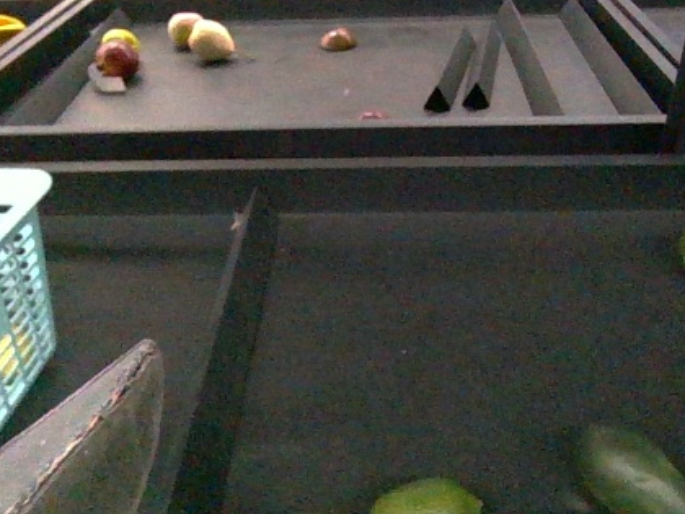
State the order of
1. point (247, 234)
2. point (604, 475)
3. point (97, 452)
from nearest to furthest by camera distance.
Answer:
point (97, 452), point (604, 475), point (247, 234)

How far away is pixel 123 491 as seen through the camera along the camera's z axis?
8.9 centimetres

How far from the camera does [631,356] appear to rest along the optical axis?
63.6 cm

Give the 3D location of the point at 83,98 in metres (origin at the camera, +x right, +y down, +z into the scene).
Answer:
(-0.475, -0.292, 1.203)

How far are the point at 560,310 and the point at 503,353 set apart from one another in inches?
3.74

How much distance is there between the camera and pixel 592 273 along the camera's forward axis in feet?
2.434

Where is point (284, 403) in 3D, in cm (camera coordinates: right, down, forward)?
(-5.3, 13.7, 62.0)

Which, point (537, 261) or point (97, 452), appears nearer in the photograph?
point (97, 452)

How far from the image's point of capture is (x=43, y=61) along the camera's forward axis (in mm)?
1306

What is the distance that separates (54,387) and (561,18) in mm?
1354

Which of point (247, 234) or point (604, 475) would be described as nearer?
point (604, 475)

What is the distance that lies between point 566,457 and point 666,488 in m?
0.099

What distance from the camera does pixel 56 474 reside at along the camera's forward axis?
2.91 inches

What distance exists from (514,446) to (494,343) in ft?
0.413

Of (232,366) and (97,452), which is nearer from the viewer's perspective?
(97,452)

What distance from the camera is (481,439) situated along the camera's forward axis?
1.871 ft

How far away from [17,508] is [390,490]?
19.58 inches

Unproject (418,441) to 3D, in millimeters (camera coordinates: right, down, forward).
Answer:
(67, 161, 574)

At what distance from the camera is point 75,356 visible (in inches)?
26.21

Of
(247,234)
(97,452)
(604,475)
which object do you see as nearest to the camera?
(97,452)

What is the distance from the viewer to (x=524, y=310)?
700 millimetres

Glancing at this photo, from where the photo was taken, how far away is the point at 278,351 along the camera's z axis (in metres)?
0.677

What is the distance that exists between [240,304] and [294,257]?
15.4cm
